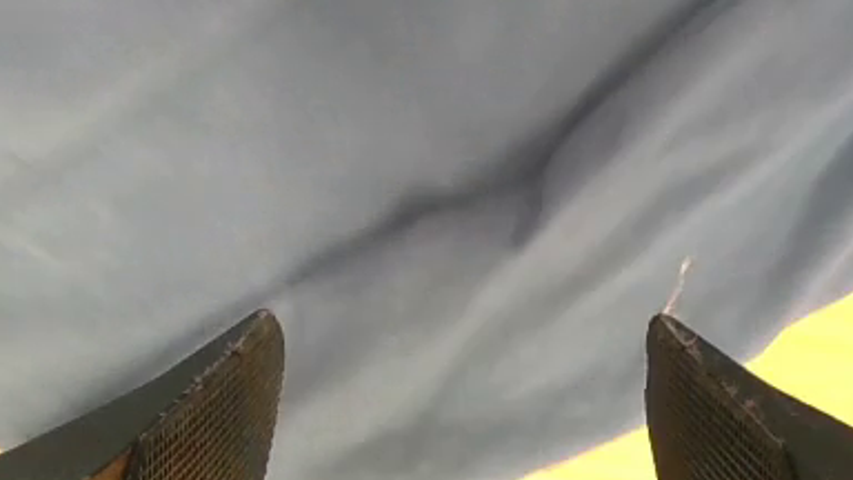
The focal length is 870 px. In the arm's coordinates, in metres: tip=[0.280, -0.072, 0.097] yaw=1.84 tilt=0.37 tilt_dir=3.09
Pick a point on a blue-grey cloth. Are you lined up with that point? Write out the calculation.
Blue-grey cloth: at (400, 12)
Where the gripper would land: (423, 127)
Error right in the picture ≈ -0.005 m
Error up in the picture ≈ 0.031 m
Picture right, in the arm's axes = (cos(yaw), sin(yaw)) = (cos(1.84), sin(1.84)) = (-0.266, 0.964)
Picture up, in the arm's axes = (-sin(yaw), cos(yaw)) = (-0.964, -0.266)
Move = error right × picture right + error up × picture up = -0.005 × (-0.266, 0.964) + 0.031 × (-0.964, -0.266) = (-0.029, -0.013) m
Goal = tip + move = (0.280, -0.072) + (-0.029, -0.013) = (0.251, -0.085) m
Length of the move = √((-0.029)² + (-0.013)²) = 0.032 m
Lined up (within 0.02 m)? 0.032 ≥ 0.02, so no
